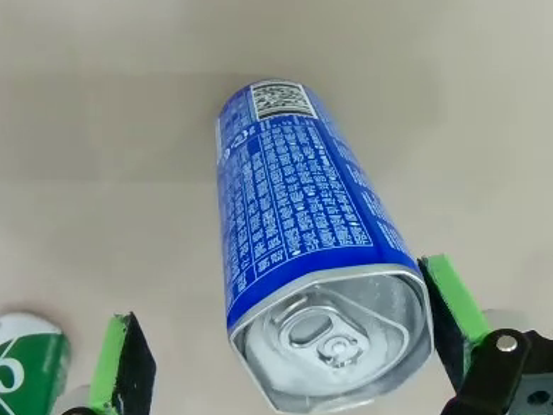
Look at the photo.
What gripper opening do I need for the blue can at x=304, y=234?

Around 5.0 cm

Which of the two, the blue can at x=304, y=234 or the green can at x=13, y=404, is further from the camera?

The green can

